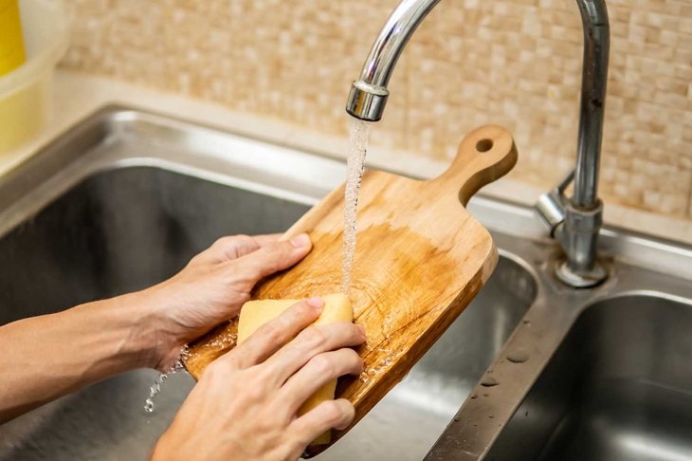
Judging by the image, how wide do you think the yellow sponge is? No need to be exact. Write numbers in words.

eighty-four millimetres

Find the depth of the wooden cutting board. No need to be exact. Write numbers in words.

one thousand one hundred fifty-two millimetres

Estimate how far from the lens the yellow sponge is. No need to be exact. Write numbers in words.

one thousand one hundred eleven millimetres

